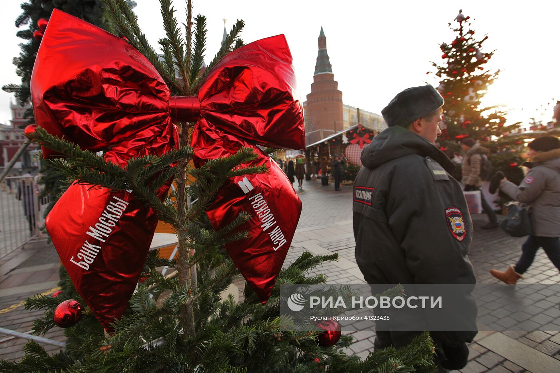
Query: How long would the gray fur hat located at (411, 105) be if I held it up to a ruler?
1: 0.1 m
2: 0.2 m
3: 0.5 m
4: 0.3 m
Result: 4
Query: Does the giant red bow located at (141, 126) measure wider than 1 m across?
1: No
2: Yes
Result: 1
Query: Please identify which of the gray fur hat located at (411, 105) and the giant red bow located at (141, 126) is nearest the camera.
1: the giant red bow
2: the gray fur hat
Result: 1
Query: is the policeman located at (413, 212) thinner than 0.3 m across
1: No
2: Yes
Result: 1
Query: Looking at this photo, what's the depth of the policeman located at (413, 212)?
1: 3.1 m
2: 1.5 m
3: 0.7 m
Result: 2
